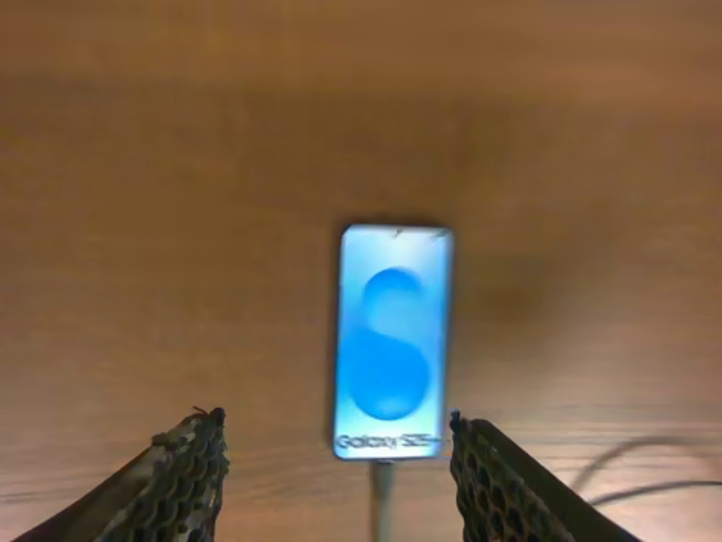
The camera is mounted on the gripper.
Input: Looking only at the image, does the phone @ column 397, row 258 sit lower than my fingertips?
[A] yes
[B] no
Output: [B]
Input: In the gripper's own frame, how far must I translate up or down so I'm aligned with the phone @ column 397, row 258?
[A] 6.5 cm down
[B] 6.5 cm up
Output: [A]
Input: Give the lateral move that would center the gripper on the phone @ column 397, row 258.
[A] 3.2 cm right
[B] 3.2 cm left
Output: [A]
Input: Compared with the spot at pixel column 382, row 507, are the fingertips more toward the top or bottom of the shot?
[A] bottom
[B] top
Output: [B]
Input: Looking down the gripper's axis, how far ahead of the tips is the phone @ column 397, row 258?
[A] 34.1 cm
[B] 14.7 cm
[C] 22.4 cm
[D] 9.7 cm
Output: [C]
